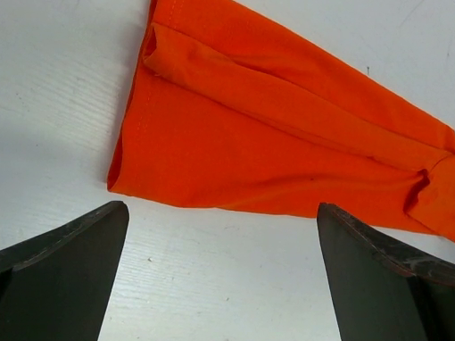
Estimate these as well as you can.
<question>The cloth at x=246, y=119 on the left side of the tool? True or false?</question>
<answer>False.</answer>
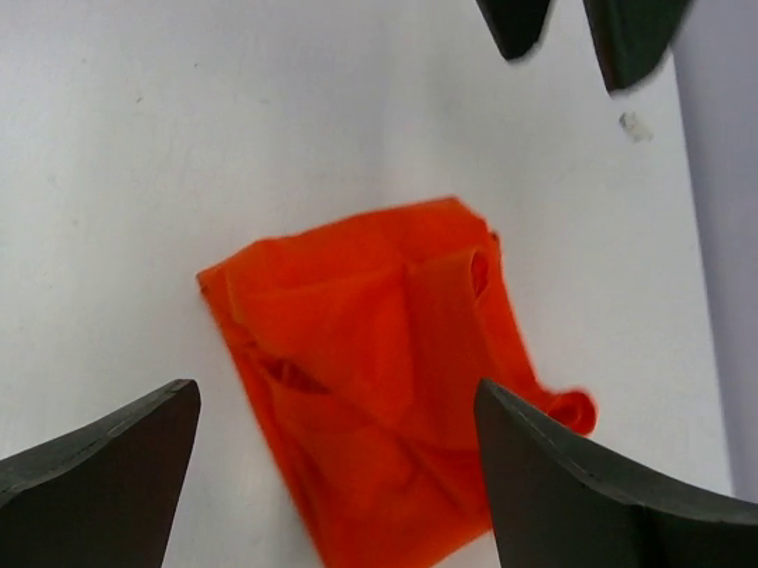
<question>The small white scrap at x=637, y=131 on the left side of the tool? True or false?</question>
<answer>False.</answer>
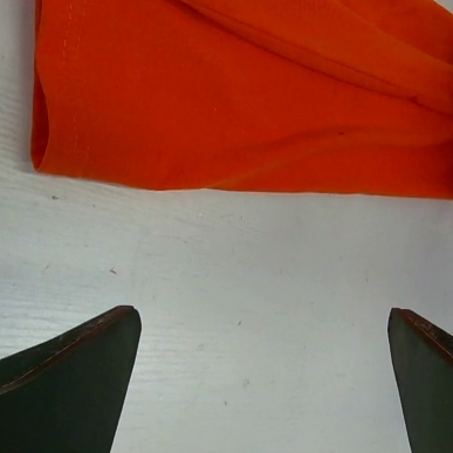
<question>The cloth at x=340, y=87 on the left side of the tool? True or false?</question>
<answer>False.</answer>
